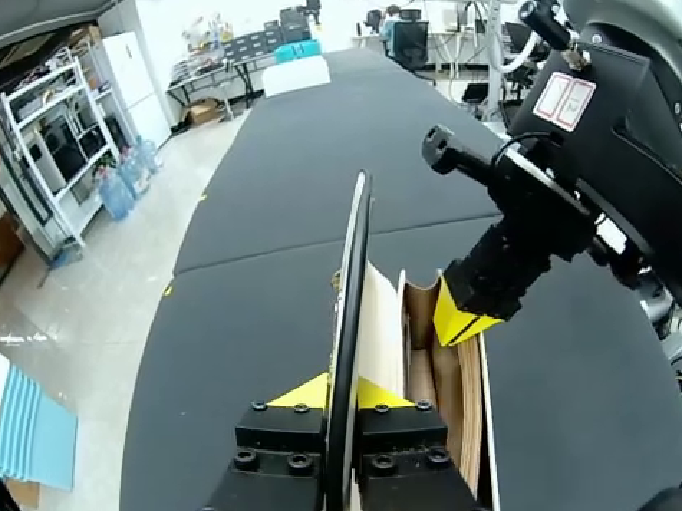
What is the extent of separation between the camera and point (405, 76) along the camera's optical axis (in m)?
1.178

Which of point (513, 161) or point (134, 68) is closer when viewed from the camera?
point (513, 161)

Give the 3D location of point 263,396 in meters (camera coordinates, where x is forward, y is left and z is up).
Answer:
(0.297, 0.084, -0.153)

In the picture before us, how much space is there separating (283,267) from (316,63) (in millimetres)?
1256

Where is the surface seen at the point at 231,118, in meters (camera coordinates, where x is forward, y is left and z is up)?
(4.118, 1.660, 2.117)

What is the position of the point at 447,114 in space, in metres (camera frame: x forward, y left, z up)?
(0.777, -0.306, 0.413)

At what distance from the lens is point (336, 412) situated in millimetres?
81

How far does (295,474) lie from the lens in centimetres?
6.3

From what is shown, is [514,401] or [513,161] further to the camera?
[514,401]

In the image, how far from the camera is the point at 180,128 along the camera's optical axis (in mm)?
4646

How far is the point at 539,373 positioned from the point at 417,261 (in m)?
0.215

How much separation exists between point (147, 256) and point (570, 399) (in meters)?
2.386

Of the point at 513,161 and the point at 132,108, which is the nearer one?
the point at 513,161

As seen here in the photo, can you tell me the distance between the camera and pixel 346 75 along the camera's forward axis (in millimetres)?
1342

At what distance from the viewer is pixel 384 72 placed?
1.305 meters

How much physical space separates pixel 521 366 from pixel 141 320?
182.6 centimetres

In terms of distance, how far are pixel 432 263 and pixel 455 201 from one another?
15.0cm

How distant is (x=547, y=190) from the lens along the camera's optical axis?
10.1 cm

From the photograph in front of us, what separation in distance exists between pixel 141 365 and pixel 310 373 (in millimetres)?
255

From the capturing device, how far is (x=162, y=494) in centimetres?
21.3

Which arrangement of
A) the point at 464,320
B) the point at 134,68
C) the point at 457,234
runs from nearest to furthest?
1. the point at 464,320
2. the point at 457,234
3. the point at 134,68

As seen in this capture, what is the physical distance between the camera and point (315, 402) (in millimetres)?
92

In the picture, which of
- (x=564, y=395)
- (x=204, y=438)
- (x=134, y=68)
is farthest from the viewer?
(x=134, y=68)
